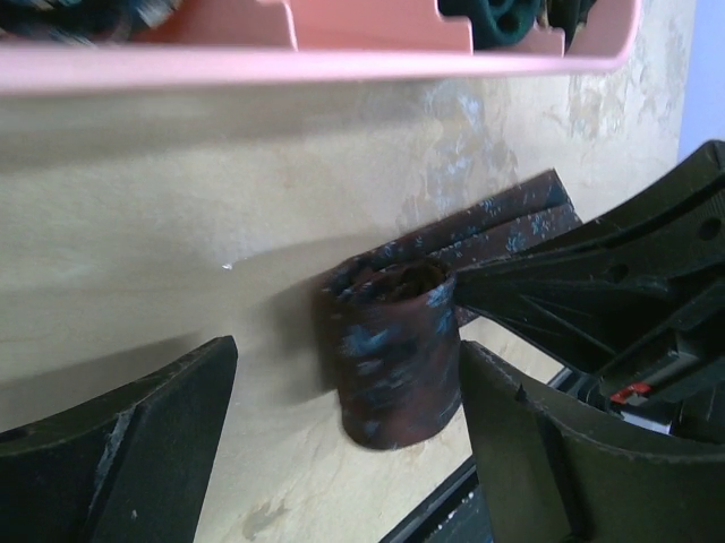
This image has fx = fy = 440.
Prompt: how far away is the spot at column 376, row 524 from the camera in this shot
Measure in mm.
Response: 256

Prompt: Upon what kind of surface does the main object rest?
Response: A pale, worn surface

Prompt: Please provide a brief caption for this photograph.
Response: Black gripper at a rolled patterned strip

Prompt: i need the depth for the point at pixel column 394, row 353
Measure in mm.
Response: 170

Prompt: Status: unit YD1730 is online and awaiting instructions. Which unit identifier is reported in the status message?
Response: The reported unit identifier is YD1730.

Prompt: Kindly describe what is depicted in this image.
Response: Black gripper fingers surround a dark brown and blue rolled strip with a loose end, near a pink compartmented tray holding dark items.

